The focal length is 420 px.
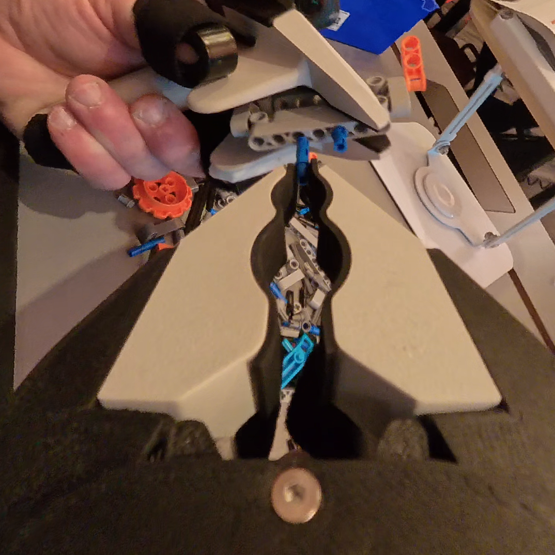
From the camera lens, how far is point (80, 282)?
24.4 cm

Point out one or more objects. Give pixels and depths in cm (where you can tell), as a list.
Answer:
- orange gear (162, 195): 28.1 cm
- small blue pin (303, 155)

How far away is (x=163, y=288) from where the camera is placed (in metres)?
0.09

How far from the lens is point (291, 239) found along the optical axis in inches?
13.13

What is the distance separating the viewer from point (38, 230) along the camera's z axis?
0.793ft

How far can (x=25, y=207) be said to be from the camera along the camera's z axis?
243mm

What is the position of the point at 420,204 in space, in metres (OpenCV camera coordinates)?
(0.162, -0.086, 0.452)

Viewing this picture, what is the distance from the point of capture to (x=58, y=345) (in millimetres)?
77

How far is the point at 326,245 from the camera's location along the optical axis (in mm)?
105

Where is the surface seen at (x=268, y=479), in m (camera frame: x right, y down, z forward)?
(-0.001, 0.024, 0.056)

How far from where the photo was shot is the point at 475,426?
64 mm

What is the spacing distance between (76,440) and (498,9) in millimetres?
476
